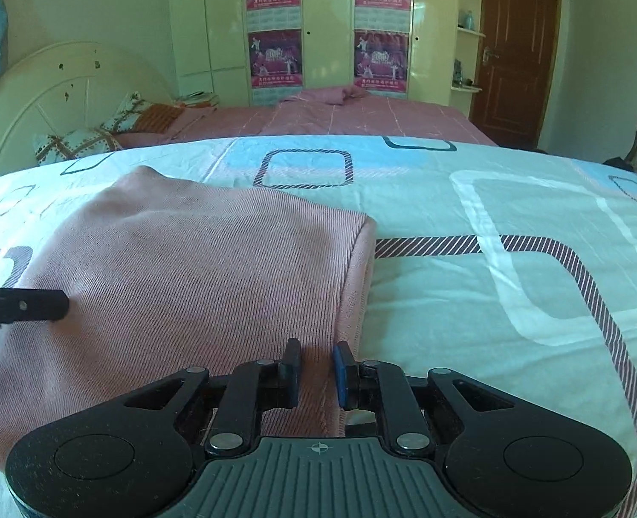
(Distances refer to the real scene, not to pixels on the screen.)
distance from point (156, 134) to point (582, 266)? It comes to 1.754 meters.
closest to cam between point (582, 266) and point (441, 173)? The nearer one is point (582, 266).
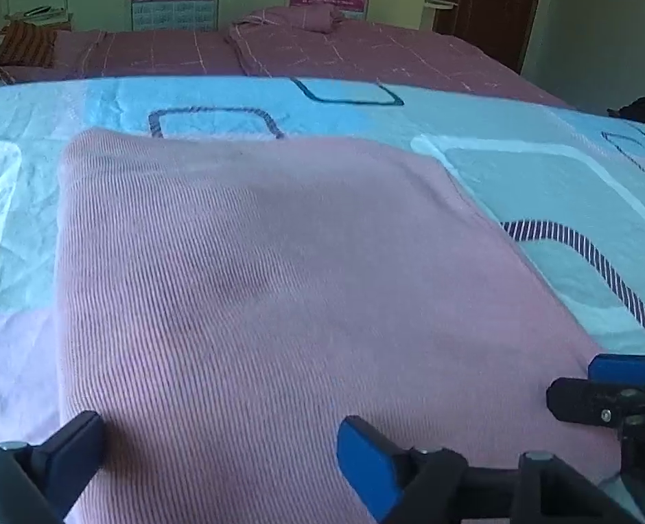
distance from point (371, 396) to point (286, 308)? It comes to 0.048 meters.
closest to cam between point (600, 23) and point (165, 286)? The nearer one is point (165, 286).
